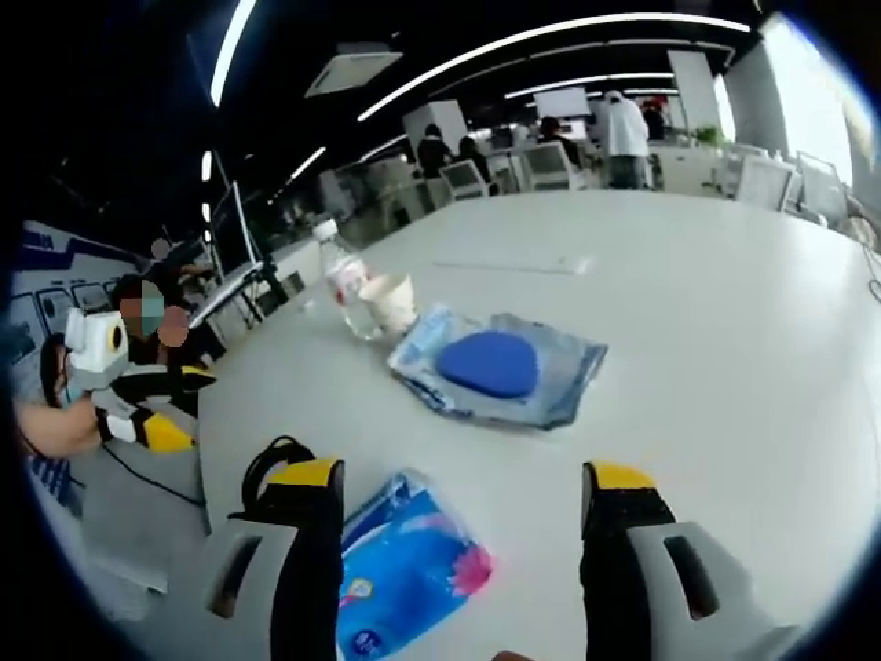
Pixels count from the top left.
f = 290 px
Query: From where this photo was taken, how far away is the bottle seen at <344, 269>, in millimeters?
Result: I'd say 349 millimeters.
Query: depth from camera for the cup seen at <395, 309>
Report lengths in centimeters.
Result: It's about 32.5 centimeters away.
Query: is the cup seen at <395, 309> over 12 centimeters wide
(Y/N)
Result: N.
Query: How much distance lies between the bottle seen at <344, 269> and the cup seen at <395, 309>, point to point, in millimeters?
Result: approx 96 millimeters
